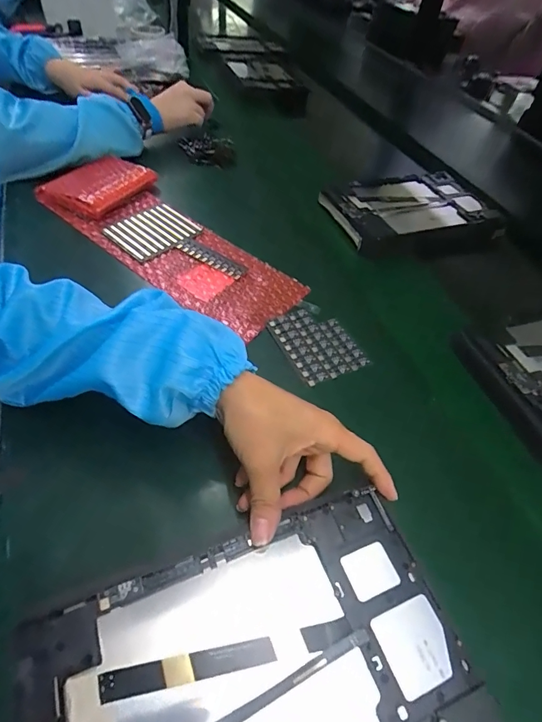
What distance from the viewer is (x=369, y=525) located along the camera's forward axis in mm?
282

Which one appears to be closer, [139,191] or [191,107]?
[139,191]

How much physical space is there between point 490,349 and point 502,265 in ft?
0.850

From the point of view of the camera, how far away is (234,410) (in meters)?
0.276

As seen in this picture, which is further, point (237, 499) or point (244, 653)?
point (237, 499)

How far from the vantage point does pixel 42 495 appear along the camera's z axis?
0.308m

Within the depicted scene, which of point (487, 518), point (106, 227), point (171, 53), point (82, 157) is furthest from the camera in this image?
point (171, 53)

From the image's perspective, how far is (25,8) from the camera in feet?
3.519

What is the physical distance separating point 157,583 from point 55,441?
0.502ft

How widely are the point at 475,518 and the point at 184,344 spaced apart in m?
0.295

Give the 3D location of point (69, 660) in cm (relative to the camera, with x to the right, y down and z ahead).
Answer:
(-11.0, 16.4, 22.4)

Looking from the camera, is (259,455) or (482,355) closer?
(259,455)

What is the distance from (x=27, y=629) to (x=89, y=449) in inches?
5.05

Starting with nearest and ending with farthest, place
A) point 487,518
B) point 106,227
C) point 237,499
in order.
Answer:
1. point 237,499
2. point 487,518
3. point 106,227

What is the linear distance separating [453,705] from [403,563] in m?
0.073

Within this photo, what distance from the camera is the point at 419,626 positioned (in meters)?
0.248

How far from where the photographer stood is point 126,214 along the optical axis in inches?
21.18

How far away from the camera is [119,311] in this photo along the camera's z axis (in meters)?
0.311

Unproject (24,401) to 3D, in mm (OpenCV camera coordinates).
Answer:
(-203, 34, 336)

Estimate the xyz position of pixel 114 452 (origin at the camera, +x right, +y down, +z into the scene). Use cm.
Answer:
(-12.6, 7.4, 32.9)

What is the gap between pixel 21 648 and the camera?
9.06 inches

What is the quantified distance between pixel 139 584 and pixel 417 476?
260 mm

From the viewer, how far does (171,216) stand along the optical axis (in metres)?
0.538
